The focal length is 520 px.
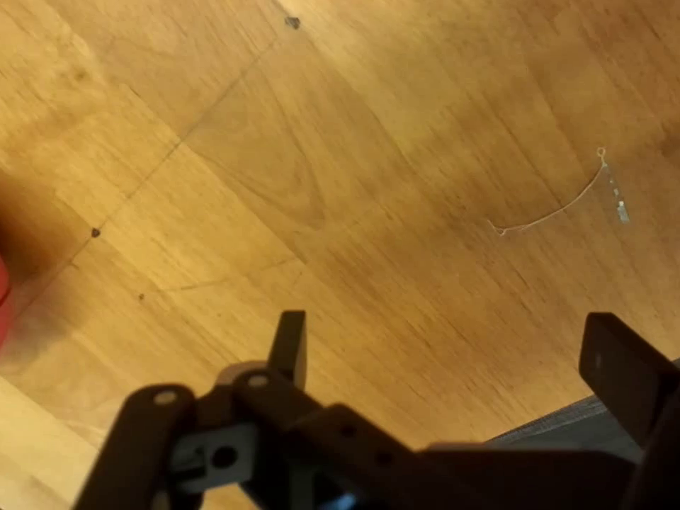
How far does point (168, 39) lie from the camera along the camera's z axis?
0.721 feet

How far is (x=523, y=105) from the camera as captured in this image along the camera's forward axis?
205 mm

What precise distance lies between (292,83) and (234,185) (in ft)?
0.184

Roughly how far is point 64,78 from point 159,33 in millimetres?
53

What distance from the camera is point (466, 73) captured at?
204 mm

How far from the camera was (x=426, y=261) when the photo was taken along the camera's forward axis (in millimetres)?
246

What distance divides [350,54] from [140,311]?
0.184 metres

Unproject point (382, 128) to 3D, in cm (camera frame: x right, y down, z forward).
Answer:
(1.8, -5.4, 22.0)

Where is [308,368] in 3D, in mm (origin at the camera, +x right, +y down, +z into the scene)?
(-18, 64, 292)

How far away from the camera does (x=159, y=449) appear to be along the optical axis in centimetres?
9.2

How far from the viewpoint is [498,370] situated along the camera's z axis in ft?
0.877

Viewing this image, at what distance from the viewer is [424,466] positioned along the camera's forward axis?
0.263ft

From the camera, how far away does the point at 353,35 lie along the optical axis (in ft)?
0.672

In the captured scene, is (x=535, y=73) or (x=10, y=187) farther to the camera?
(x=10, y=187)

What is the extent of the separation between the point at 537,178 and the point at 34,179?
243 millimetres

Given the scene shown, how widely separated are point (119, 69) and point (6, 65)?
5.6cm

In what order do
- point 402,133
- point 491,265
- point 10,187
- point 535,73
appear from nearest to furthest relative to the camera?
point 535,73 → point 402,133 → point 491,265 → point 10,187

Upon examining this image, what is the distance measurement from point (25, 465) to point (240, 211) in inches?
11.81

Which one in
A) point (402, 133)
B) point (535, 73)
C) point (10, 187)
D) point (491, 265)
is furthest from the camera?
point (10, 187)

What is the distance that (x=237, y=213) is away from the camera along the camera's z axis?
25.3 cm

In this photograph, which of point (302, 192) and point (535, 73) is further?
point (302, 192)

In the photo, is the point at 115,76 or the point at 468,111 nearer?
the point at 468,111

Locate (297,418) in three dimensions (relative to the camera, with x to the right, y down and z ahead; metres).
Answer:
(-0.008, 0.031, 0.099)
